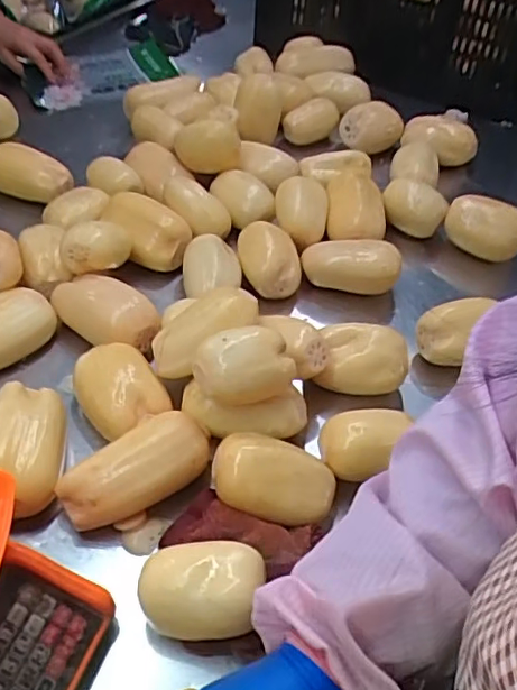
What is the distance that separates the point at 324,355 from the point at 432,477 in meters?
0.27

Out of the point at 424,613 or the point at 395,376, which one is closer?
the point at 424,613

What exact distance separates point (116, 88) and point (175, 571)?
0.91m

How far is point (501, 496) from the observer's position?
0.38m

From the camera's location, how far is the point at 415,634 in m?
0.38

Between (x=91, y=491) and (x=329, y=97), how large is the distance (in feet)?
2.59

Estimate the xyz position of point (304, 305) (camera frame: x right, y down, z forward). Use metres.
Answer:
(0.061, -0.052, 0.858)

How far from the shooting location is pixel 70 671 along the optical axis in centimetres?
48.8

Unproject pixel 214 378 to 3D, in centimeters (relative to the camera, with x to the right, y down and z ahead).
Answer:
(-4.2, 3.2, 61.0)

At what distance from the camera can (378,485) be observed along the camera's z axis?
464 mm

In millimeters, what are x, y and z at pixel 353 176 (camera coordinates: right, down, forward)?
(136, -240, 925)

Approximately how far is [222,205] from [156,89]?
300mm

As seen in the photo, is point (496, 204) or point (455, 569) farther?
point (496, 204)

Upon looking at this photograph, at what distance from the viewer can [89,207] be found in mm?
851

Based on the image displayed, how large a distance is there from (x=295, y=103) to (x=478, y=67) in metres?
0.34

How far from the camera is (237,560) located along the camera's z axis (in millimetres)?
522

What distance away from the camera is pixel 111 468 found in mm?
584

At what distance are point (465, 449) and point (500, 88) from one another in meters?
0.93

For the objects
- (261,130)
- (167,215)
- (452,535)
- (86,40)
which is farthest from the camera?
(86,40)

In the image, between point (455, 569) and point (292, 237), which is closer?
point (455, 569)

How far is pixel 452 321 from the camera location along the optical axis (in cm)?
75.1

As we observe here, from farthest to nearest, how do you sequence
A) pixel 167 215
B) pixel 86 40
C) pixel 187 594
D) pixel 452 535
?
pixel 86 40
pixel 167 215
pixel 187 594
pixel 452 535

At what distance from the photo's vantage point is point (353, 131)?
1.03 m
